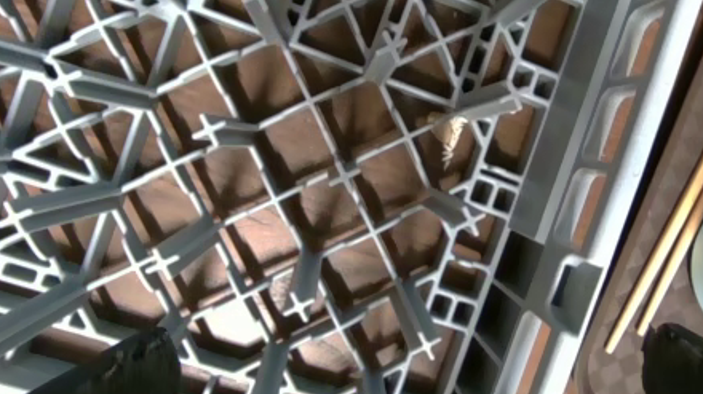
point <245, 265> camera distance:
11.9 inches
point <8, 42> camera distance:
9.5 inches
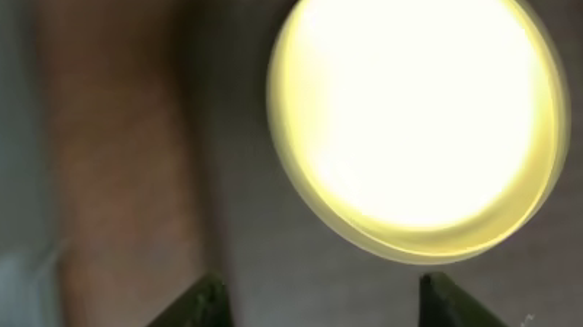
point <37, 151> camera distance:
9.7 inches
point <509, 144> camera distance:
11.8 inches
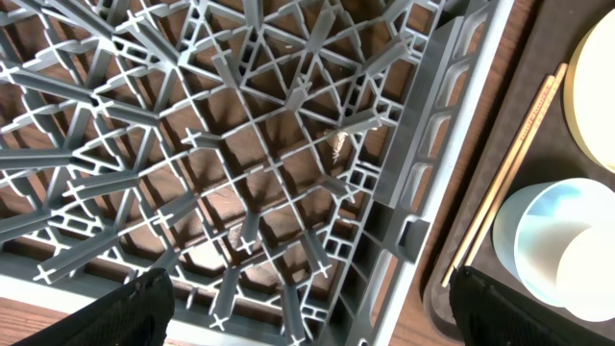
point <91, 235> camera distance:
10.4 inches
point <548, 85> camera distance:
12.4 inches
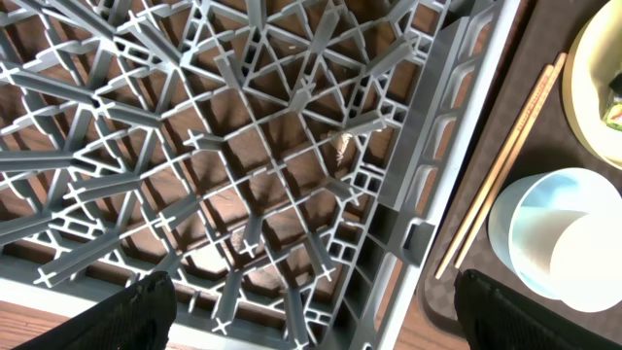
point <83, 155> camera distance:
10.2 inches
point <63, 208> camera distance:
10.3 inches
